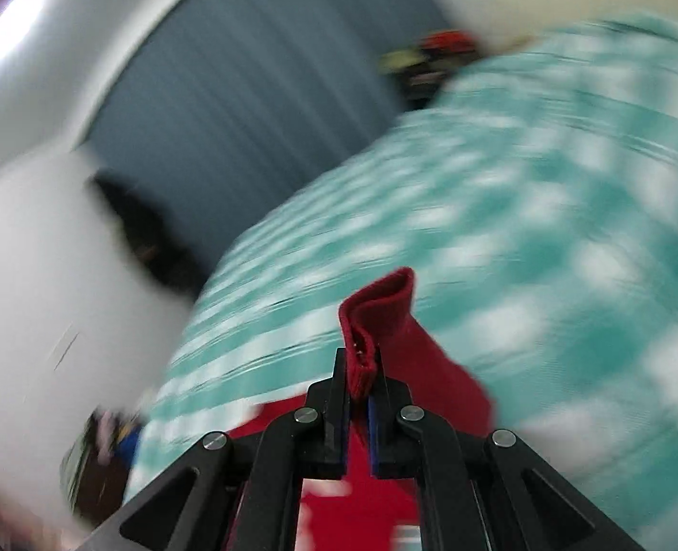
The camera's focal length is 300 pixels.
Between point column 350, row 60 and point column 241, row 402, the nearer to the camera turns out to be point column 241, row 402.
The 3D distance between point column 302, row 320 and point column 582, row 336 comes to five hundred forty-three millimetres.
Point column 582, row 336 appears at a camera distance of two hundred forty-seven millimetres.
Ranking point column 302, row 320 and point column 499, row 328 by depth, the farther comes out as point column 302, row 320.
